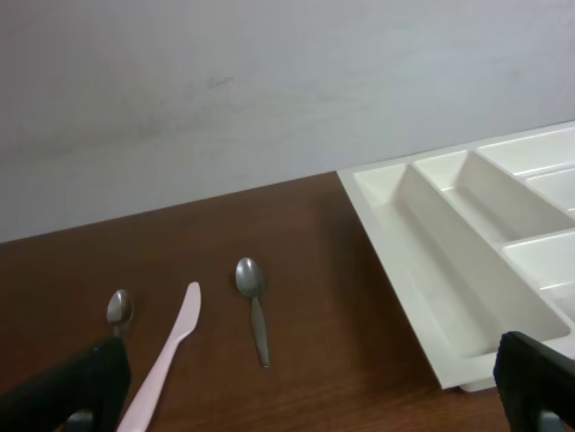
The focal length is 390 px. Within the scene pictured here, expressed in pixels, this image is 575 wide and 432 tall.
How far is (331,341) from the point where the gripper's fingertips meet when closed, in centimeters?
23.8

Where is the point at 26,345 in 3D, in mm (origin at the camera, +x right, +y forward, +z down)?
(-257, 400, 128)

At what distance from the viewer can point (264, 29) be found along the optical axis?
0.54 metres

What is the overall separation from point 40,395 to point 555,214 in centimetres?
39.4

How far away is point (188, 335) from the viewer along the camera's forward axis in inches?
14.27

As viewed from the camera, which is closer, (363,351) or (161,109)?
(363,351)

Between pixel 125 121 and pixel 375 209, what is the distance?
38.0cm

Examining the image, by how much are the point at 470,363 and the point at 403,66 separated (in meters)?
0.47

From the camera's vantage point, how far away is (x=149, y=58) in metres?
0.55

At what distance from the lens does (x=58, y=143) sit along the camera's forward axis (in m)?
0.59

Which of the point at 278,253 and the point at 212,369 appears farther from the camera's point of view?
the point at 278,253

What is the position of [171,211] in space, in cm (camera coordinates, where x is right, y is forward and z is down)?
(-17.6, 61.2, -0.6)

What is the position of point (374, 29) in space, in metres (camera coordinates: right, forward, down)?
(0.125, 0.547, -0.266)

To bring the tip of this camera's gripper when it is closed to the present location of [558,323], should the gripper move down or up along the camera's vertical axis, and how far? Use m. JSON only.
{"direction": "down", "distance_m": 0.035}

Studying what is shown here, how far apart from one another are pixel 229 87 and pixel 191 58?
0.06m

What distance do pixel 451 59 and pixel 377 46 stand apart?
118 millimetres

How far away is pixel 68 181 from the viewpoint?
61.2 centimetres

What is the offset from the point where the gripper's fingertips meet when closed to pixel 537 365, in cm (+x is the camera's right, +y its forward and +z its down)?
(4.5, -2.0, -0.3)

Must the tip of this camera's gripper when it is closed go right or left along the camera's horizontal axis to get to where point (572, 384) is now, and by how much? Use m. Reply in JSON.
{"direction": "right", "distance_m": 0.045}

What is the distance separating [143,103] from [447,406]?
0.53 m

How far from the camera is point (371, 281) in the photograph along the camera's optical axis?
0.37 metres

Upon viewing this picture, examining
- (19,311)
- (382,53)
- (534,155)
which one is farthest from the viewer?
(382,53)

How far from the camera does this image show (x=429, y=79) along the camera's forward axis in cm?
58.4

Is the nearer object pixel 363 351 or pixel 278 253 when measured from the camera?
pixel 363 351

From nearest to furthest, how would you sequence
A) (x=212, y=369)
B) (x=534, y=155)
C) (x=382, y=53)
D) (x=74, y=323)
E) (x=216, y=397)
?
1. (x=216, y=397)
2. (x=212, y=369)
3. (x=74, y=323)
4. (x=534, y=155)
5. (x=382, y=53)

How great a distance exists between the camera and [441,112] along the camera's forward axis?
60.7 cm

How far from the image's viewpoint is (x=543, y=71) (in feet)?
1.94
